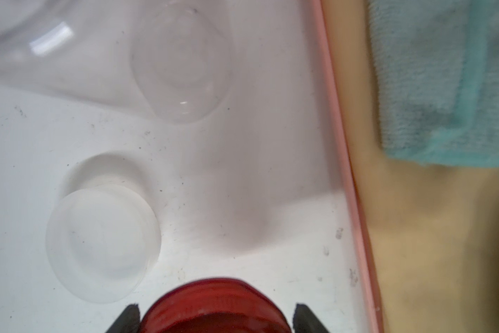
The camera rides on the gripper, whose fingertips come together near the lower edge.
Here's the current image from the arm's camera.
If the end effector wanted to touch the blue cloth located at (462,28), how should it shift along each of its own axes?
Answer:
right by 95 mm, then up by 96 mm, then forward by 45 mm
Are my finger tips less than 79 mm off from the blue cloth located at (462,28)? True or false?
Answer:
false
